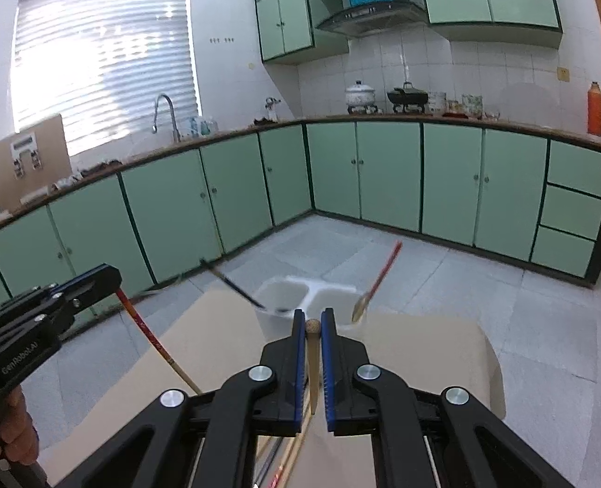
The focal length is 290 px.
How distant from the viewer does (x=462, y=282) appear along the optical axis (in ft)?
4.232

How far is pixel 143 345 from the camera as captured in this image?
117.0 centimetres

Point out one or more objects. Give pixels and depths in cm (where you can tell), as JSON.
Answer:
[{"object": "black utensil", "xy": [237, 289]}, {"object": "red-handled spoon", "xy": [375, 283]}, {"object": "white two-compartment holder", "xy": [308, 292], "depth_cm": 38.5}, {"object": "plain wooden chopstick", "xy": [313, 374]}]

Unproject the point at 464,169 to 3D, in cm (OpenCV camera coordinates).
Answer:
(89.0, -40.9, 133.7)

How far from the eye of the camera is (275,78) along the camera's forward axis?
235.0cm

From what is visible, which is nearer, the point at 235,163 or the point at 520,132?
the point at 520,132

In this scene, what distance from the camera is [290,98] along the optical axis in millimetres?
2522

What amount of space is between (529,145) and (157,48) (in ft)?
8.043

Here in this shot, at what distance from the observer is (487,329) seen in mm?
983

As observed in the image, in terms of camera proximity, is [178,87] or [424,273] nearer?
[424,273]

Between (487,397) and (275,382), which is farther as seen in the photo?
(487,397)

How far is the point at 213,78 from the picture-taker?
1.956 m

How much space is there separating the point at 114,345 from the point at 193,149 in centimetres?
114.3

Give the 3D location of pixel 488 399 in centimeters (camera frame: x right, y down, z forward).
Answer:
(25.8, 21.7, 29.1)

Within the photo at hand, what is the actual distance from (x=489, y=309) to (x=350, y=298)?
3.560 feet

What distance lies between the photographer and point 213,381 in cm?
39.9

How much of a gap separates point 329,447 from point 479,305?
1.150 m

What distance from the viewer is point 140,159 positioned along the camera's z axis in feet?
4.279
